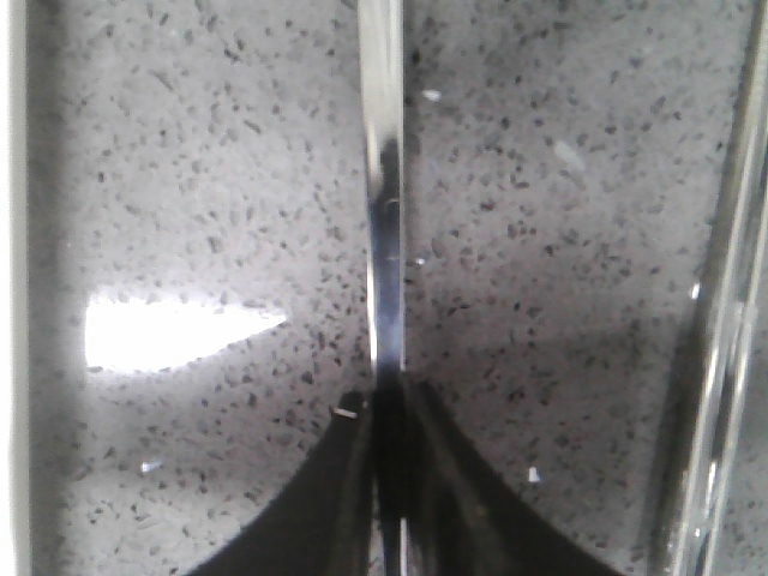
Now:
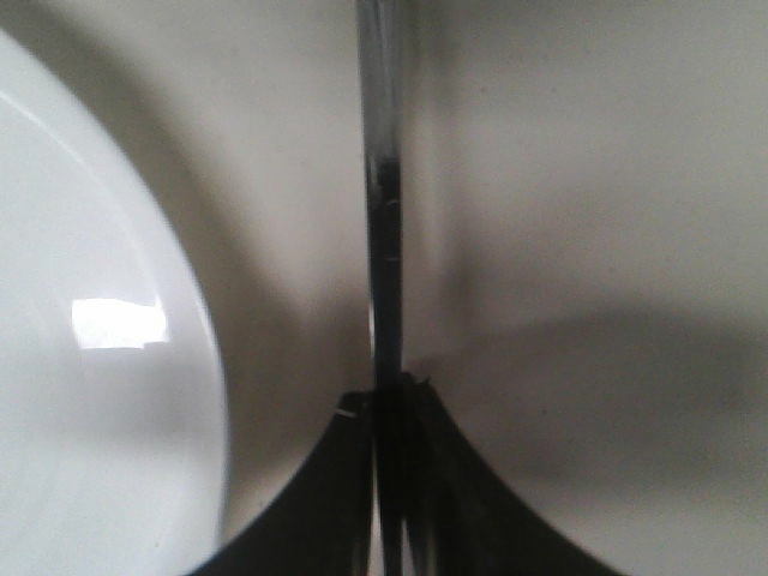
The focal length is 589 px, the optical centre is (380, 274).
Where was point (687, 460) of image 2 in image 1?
out of view
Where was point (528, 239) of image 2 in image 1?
out of view
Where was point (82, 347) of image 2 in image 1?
out of view
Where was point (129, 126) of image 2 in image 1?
out of view
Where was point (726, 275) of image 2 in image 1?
out of view
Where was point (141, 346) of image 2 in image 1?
out of view
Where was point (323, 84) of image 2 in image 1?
out of view
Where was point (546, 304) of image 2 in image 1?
out of view
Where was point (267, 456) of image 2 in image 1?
out of view
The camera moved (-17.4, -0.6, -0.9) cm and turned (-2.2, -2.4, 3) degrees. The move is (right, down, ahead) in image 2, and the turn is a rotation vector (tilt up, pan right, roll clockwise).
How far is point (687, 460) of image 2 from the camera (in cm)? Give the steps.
Same point in image 1: out of view, so can't triangulate
Depth by eye ≈ 13.6 cm
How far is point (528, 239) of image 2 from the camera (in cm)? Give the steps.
Same point in image 1: out of view, so can't triangulate
Depth by eye ≈ 12.7 cm
